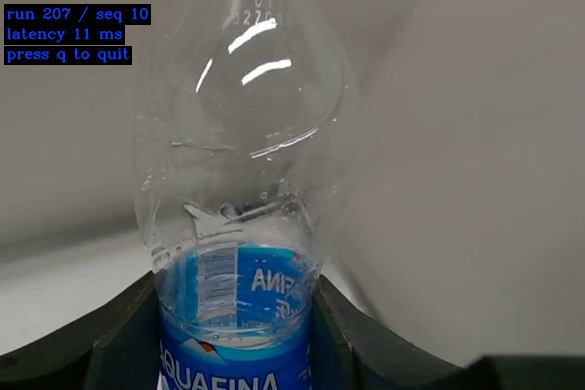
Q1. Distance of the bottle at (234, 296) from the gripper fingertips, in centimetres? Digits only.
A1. 3.1

